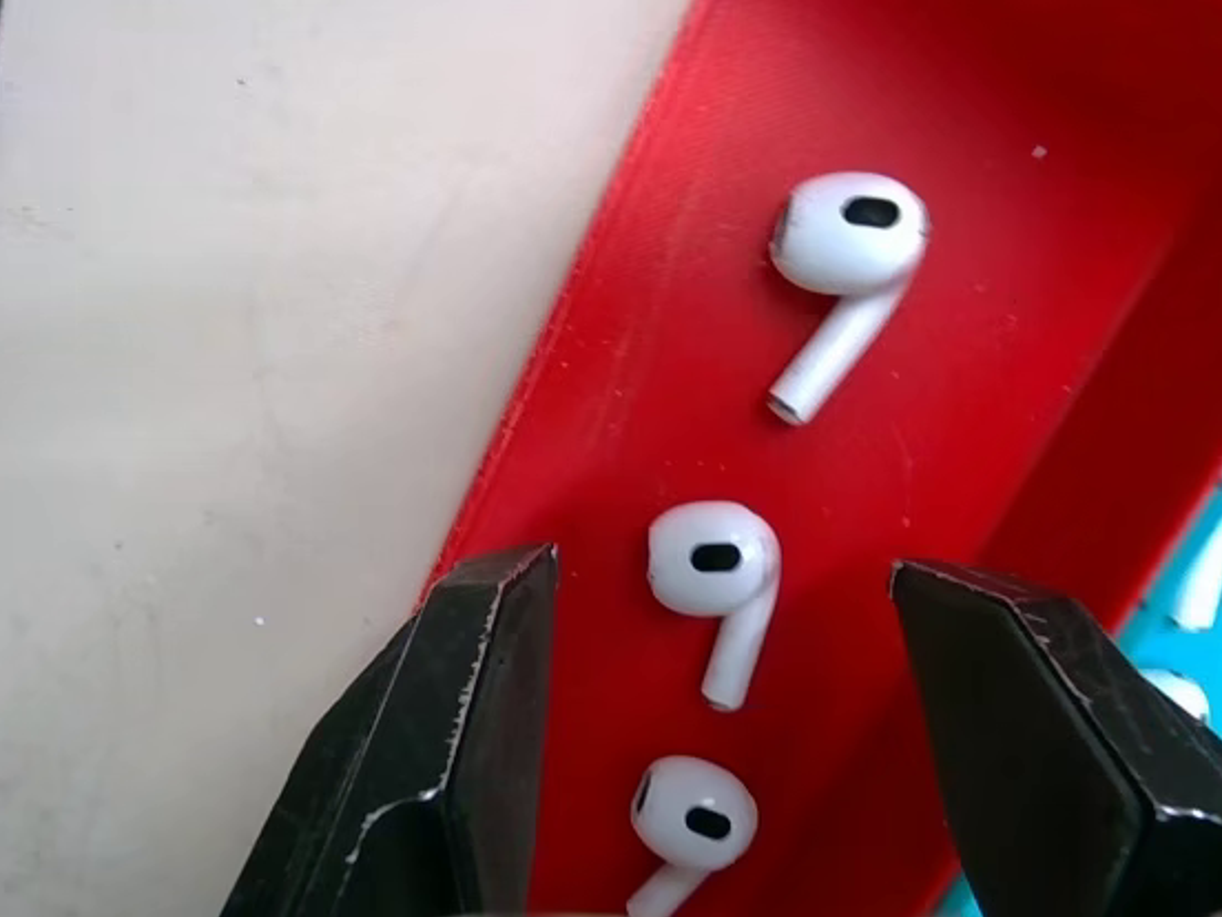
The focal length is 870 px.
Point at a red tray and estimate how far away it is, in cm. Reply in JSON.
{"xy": [1119, 286], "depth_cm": 11.7}
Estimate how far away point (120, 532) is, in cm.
11.4
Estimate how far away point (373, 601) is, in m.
0.120
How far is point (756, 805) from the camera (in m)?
0.129
